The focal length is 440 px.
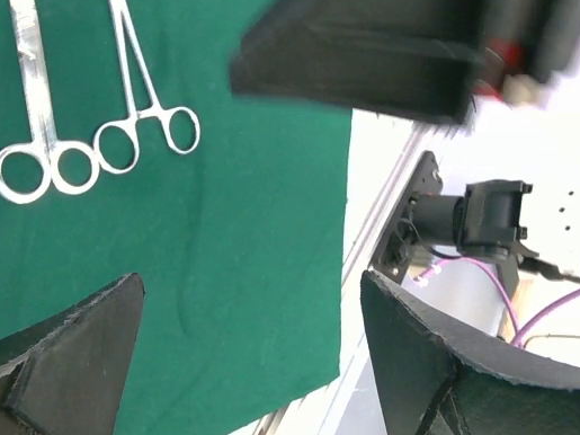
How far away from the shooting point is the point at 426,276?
0.618 meters

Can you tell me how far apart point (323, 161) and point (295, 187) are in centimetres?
4.9

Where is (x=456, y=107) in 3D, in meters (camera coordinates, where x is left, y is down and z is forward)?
(-0.049, -0.032, 0.129)

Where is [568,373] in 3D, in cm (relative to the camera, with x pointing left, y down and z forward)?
(-4.1, 2.3, 6.7)

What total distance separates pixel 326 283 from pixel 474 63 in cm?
33.1

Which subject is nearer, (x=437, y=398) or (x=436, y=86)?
(x=437, y=398)

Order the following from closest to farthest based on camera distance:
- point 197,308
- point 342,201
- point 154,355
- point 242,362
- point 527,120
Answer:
point 154,355, point 197,308, point 242,362, point 342,201, point 527,120

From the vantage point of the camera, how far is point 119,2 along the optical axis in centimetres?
24.6

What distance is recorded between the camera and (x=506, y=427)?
6.1cm

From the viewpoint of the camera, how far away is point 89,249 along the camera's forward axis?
24.5 cm

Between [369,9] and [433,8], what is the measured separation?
17 millimetres

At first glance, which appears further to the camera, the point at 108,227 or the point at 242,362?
the point at 242,362

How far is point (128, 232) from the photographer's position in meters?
0.263

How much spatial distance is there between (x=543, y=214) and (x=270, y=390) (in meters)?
0.305

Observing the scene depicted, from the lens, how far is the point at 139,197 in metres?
0.267

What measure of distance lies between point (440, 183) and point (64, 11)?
52.8 centimetres

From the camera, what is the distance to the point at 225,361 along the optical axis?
0.334 metres

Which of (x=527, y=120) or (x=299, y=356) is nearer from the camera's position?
(x=299, y=356)

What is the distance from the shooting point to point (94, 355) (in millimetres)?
104

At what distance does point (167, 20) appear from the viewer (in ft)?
0.892

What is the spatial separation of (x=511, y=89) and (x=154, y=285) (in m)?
0.231

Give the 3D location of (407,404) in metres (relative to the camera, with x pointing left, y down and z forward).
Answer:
(-0.027, 0.043, 0.102)

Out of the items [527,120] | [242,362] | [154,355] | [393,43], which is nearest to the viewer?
[393,43]
